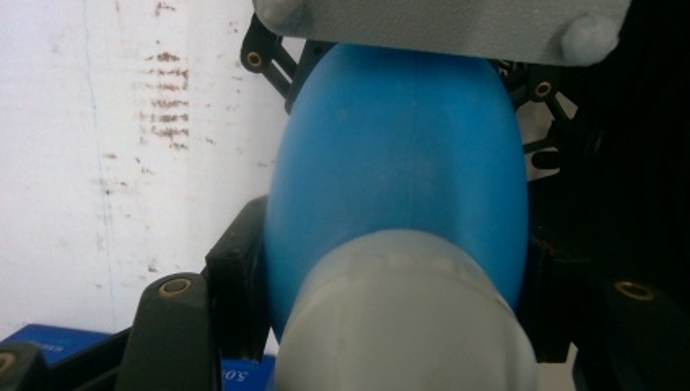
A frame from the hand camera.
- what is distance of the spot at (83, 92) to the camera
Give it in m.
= 0.276
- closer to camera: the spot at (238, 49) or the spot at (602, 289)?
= spot at (602, 289)
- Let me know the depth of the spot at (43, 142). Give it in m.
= 0.285
